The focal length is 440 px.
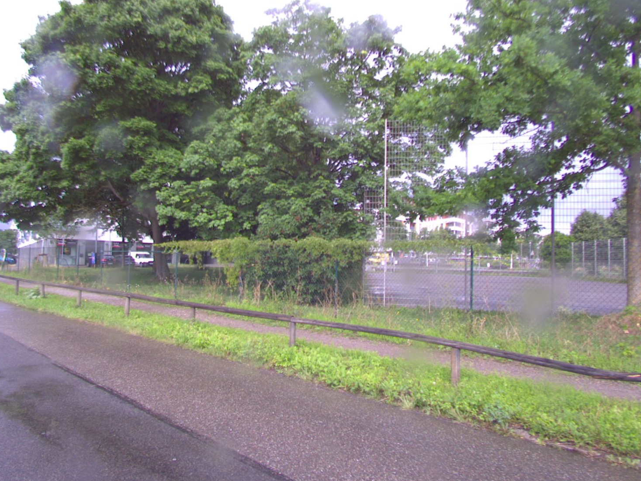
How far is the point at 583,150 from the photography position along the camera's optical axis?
994 cm

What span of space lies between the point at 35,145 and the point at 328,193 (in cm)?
1236

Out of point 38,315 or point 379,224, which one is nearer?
point 38,315

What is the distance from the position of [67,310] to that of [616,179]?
15715mm

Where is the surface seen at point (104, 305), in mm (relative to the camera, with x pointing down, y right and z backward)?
(1734, -5919, -11633)

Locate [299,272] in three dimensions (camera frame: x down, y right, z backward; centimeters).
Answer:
(94, -64, -1334)

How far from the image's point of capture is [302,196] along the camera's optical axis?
15201 millimetres

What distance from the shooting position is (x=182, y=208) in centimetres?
1785

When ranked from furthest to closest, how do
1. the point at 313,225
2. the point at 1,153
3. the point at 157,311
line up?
the point at 1,153, the point at 313,225, the point at 157,311

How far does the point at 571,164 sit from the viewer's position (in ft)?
32.9

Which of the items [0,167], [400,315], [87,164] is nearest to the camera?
[400,315]

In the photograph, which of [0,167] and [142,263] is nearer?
[0,167]

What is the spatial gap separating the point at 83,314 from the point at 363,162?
467 inches

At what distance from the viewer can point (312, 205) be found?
14.3 metres

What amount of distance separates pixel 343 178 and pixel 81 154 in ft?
32.7

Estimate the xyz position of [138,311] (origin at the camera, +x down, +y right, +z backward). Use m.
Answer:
(1.73, -4.60, -10.81)

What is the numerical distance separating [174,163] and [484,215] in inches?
451

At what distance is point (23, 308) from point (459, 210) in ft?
39.0

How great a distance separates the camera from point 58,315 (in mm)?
10245

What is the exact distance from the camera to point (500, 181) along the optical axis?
371 inches

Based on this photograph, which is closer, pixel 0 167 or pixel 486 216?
pixel 486 216

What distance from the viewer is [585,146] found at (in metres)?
9.76

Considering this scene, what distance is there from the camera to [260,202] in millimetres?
15603
